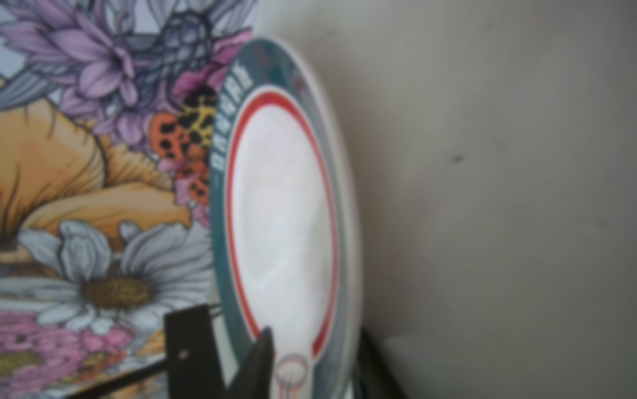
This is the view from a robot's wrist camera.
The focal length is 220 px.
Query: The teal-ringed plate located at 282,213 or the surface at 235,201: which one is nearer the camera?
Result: teal-ringed plate located at 282,213
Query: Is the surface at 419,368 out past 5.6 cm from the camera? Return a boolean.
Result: true
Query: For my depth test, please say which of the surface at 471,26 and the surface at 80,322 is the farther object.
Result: surface at 80,322
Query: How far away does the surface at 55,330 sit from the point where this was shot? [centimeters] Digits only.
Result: 35.9
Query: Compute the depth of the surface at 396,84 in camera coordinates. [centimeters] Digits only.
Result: 7.5
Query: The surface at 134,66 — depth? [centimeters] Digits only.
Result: 19.0
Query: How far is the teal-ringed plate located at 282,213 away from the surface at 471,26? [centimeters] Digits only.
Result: 10.7
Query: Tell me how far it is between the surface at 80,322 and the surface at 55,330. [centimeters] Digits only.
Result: 3.1
